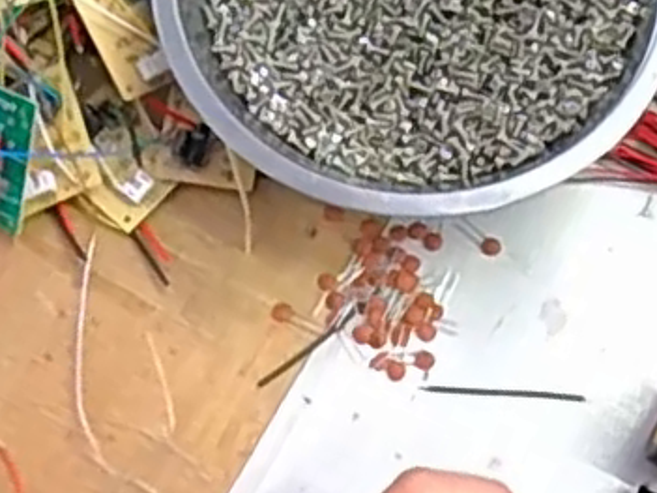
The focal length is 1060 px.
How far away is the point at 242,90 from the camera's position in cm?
29.8

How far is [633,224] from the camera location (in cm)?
31.6

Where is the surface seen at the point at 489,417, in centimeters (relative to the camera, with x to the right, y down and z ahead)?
(4.6, 4.8, 30.4)

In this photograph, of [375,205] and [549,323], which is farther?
[549,323]

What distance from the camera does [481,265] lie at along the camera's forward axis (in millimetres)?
315

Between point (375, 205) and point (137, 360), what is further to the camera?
point (137, 360)

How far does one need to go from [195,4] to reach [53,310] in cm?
9.8

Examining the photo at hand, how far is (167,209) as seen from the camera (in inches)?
12.69

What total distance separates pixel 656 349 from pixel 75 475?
169 millimetres

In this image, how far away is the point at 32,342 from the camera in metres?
0.32

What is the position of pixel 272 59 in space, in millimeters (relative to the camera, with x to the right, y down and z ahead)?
(-16, -53, 300)

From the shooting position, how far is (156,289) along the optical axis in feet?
1.04

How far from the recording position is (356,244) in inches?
12.53

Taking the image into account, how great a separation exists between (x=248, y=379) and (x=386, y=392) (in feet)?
0.13

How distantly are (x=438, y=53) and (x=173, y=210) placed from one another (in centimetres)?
9.3

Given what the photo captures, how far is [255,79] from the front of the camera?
29.8 cm

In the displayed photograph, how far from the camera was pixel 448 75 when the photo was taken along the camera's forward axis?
30.5cm

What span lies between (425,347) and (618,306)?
0.192 feet

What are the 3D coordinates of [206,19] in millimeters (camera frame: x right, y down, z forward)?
(-35, -65, 304)

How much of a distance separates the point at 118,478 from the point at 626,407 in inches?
5.68

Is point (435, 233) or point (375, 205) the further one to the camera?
point (435, 233)
